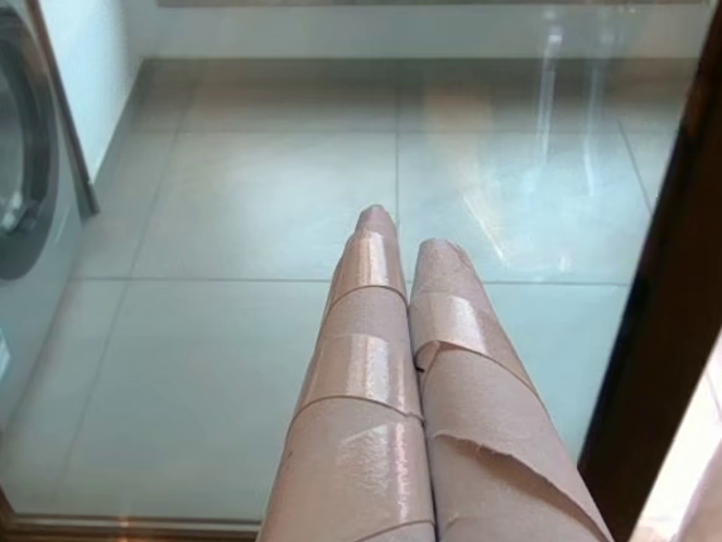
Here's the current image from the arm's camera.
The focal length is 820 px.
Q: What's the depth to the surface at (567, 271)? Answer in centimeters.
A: Roughly 83.5 centimeters.
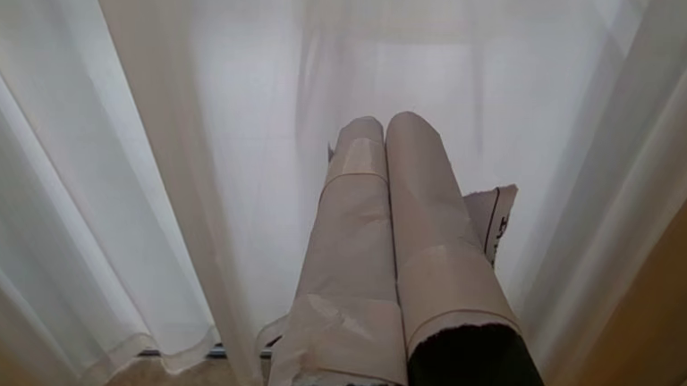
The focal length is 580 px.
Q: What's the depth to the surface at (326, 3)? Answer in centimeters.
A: Roughly 62.2 centimeters.
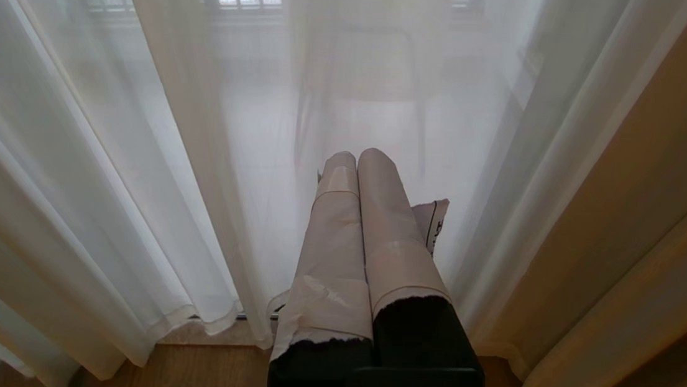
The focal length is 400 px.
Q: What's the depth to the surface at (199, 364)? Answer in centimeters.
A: Roughly 117.7 centimeters.
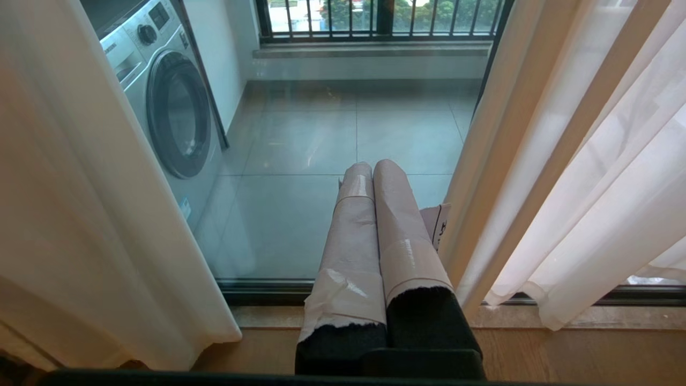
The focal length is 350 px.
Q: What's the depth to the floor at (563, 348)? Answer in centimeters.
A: Roughly 115.7 centimeters.
